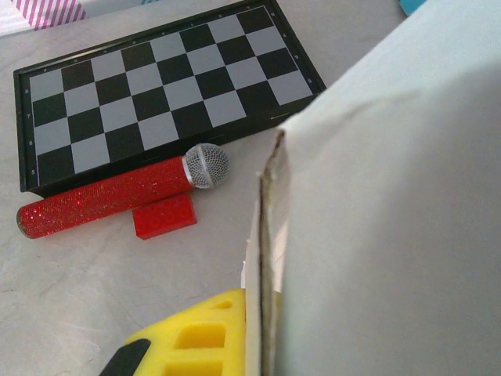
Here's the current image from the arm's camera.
If you guide a person facing the camera toward the red glitter microphone by clock directions, with 12 straight ahead, is it closer to 9 o'clock or 3 o'clock?
a) 3 o'clock
b) 9 o'clock
Answer:
a
Hit the red glitter microphone sideways toward the nearest side edge of the frame. Which way is that, left or right?
a) right
b) left
Answer:
b
If this image were split down the middle into two tiles, which tile would hold the red block seen at (164, 217), left or right?
a) left
b) right
Answer:
a
